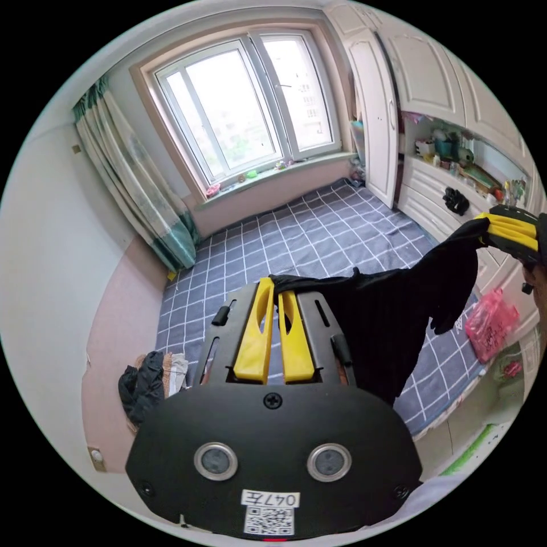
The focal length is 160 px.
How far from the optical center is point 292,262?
1166mm

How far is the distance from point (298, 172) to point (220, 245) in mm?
1093

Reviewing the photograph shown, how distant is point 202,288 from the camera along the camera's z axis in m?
1.294

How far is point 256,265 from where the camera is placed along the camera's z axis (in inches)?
49.46

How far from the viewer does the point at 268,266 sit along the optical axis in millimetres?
1214

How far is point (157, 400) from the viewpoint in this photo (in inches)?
22.04

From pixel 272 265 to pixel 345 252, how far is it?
1.810ft

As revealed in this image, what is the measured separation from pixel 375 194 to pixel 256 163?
4.153 feet

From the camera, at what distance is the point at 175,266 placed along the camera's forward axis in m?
1.493

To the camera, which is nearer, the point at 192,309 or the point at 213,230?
the point at 192,309

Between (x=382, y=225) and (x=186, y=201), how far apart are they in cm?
178.0

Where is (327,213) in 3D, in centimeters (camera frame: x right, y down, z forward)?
(48.3, -59.6, 138.3)

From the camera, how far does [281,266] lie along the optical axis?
3.848ft

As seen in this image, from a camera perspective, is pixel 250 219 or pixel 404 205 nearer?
pixel 404 205

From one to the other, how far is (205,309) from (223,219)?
98.4 centimetres

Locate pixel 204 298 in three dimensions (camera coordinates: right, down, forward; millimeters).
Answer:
(-581, 170, 1220)

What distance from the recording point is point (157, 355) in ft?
2.464

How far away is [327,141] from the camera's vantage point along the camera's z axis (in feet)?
4.425

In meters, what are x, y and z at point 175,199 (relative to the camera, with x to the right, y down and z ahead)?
(-0.932, -0.718, 1.208)

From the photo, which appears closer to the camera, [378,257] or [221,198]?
[378,257]

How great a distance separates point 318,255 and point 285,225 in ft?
1.648
